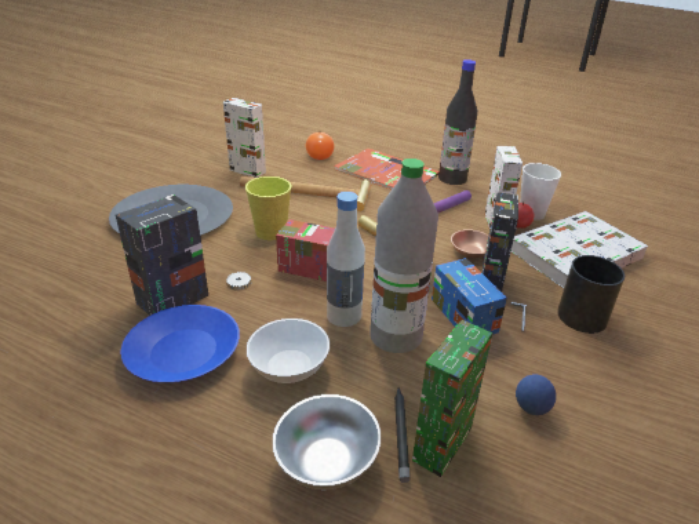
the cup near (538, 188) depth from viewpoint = 1.174 metres.
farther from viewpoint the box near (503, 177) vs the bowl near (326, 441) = The box.
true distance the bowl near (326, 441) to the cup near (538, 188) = 0.750 metres.
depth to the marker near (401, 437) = 0.723 metres.
